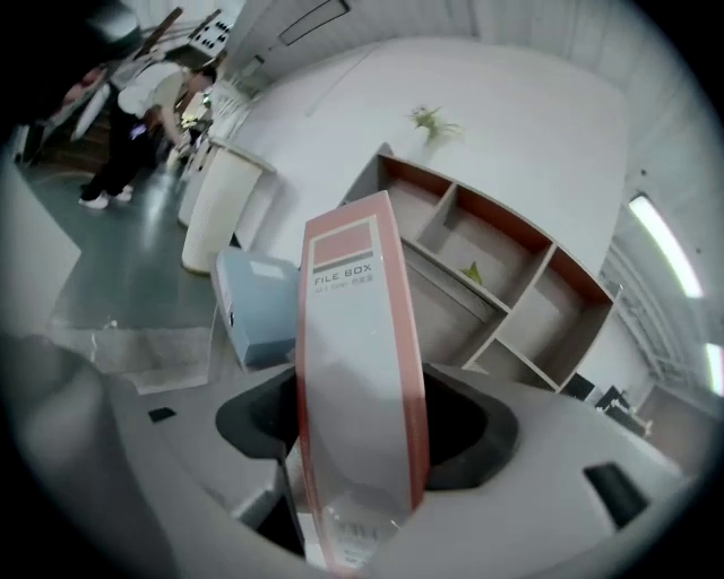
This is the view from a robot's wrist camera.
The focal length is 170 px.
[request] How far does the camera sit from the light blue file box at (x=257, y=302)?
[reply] 30.5cm
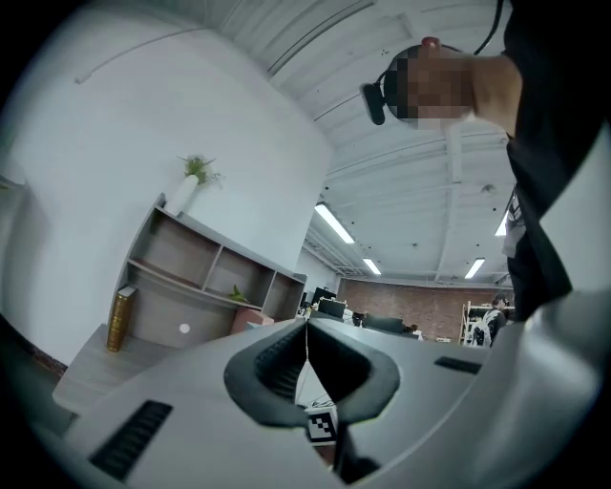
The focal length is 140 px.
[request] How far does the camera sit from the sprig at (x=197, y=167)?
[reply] 49.6cm
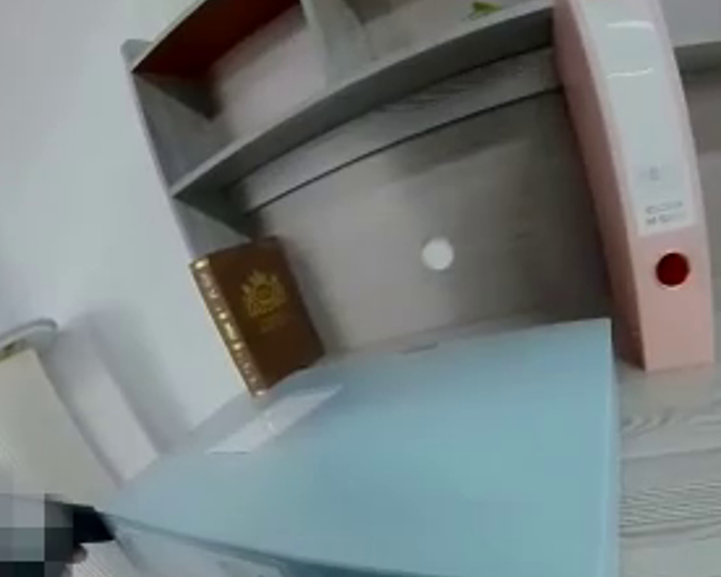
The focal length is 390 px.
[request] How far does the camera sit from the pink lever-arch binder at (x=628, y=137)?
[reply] 23.1cm
